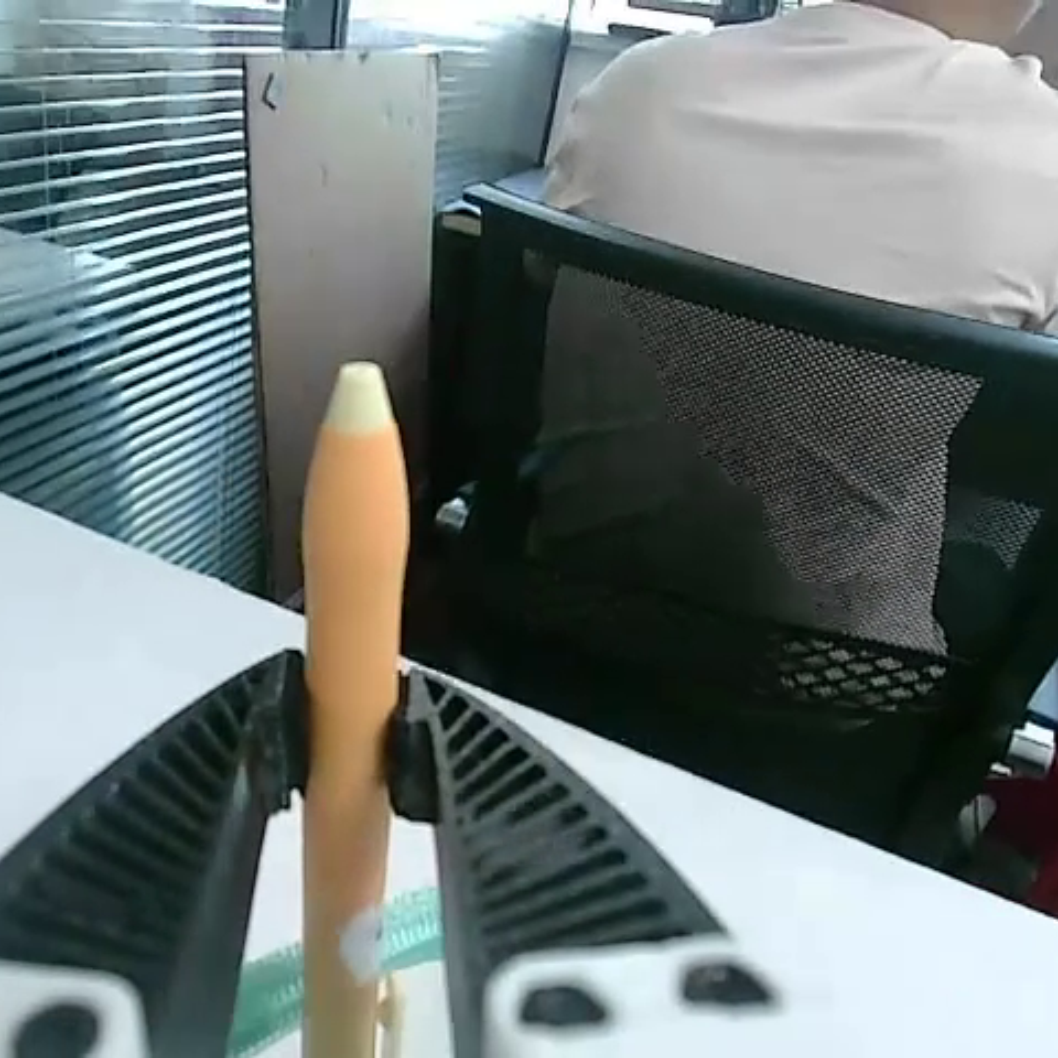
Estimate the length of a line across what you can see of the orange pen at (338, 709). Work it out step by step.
Actual span ≈ 1.2 cm
Edges: (307, 709), (395, 709)
Span in pixels = 395 − 307 = 88 px
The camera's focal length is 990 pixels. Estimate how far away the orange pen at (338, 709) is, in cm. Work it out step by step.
Distance from the camera = focal length × actual span / span in pixels = 990 × 1.2 / 88 = 13.5 cm
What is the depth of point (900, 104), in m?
0.71
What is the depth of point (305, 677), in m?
0.14
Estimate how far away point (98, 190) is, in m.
1.05
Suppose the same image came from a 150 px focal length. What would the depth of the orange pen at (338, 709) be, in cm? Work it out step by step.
Distance from the camera = focal length × actual span / span in pixels = 150 × 1.2 / 88 = 2.0 cm
